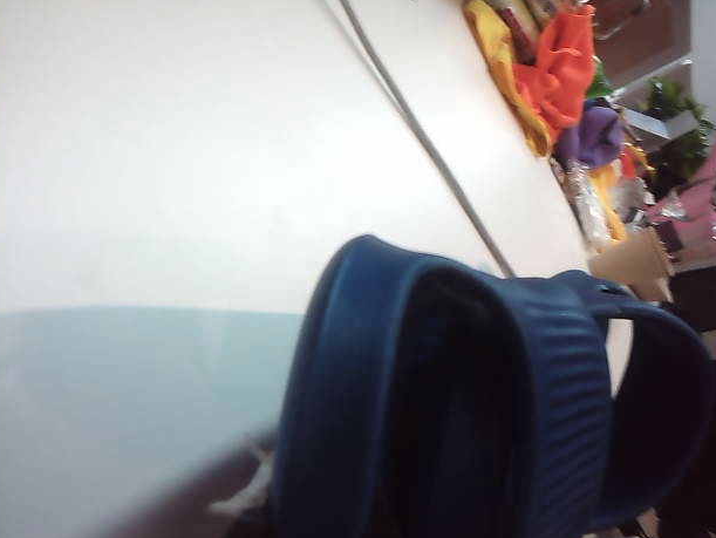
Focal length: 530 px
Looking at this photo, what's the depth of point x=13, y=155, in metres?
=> 0.177
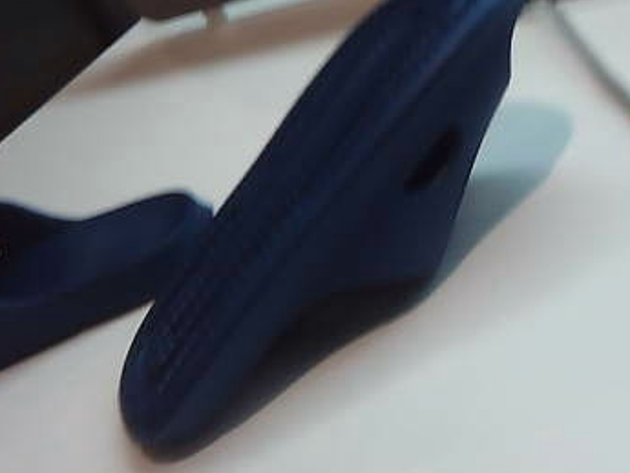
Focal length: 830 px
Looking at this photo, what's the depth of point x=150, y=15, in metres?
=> 0.956
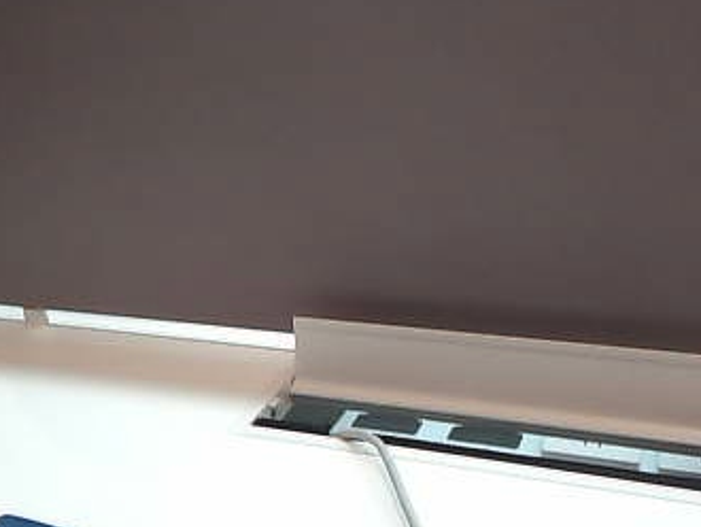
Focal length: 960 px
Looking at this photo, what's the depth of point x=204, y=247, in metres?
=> 0.862
